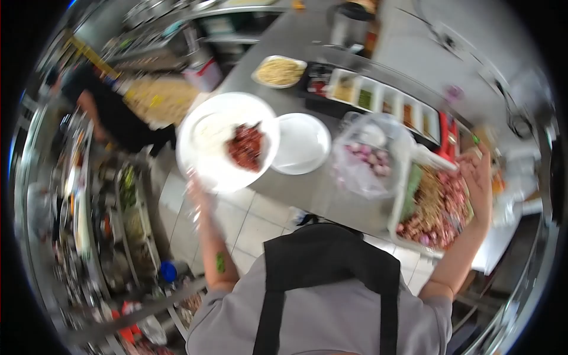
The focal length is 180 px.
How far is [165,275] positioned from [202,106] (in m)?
1.347

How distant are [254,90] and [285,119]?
0.238m

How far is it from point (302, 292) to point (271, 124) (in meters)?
0.368

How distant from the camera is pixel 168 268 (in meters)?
1.055

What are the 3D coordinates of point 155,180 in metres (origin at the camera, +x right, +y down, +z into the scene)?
(-1.285, -0.016, 1.429)

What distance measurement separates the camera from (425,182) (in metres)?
0.342

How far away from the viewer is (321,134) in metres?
0.497

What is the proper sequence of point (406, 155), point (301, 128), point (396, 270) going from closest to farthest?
1. point (396, 270)
2. point (406, 155)
3. point (301, 128)

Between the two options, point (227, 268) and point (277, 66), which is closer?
point (227, 268)

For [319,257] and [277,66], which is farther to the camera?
[277,66]

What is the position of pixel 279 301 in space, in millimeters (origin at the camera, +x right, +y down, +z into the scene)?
(-10, 158, 203)

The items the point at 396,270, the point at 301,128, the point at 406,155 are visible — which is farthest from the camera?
the point at 301,128

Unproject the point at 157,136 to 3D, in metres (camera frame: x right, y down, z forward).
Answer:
(-1.390, -0.489, 1.533)

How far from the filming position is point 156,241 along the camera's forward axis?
122.8 centimetres

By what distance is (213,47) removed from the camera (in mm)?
1273

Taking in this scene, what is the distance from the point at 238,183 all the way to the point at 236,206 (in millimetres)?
1000

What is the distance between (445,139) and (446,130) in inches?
1.39

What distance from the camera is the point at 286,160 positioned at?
488mm

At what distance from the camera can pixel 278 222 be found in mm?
1237

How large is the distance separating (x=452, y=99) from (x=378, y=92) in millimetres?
291

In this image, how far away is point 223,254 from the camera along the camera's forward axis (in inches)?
14.75

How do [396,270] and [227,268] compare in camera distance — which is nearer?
[396,270]

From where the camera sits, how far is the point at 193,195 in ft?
1.192
